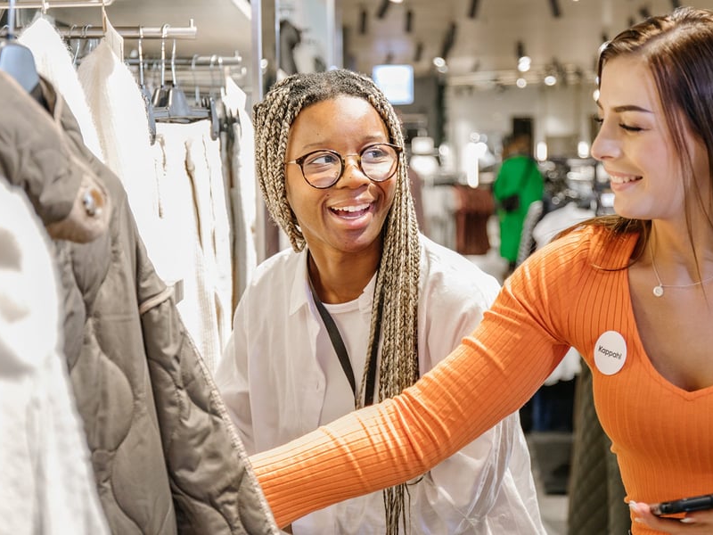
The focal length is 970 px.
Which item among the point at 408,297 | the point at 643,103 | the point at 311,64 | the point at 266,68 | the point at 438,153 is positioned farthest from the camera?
the point at 438,153

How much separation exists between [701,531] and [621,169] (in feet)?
1.77

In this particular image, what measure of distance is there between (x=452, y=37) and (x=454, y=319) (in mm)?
10394

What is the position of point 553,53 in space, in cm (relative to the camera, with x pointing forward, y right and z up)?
(1238, 254, 276)

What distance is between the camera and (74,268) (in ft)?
2.85

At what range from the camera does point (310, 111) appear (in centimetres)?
165

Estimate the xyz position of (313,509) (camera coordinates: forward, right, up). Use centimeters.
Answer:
(144, -6, -36)

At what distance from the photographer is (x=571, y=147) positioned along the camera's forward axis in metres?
13.4

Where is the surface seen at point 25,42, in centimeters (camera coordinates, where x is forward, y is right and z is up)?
(154, -51, 35)

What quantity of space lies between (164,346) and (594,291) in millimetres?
813

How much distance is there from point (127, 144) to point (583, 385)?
6.47ft

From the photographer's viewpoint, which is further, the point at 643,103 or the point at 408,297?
the point at 408,297

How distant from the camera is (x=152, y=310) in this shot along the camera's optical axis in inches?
38.9

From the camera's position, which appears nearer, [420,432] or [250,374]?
[420,432]

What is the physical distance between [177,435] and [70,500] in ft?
0.78

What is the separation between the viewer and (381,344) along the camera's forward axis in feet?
5.49

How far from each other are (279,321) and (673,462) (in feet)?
2.39

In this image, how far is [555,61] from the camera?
41.9ft

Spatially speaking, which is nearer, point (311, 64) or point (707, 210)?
point (707, 210)

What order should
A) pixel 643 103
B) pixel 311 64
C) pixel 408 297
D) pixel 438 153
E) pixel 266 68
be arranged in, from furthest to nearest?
pixel 438 153 > pixel 311 64 > pixel 266 68 > pixel 408 297 > pixel 643 103

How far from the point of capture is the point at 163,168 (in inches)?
87.9

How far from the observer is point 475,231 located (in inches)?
321

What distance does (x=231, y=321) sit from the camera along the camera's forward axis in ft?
8.20
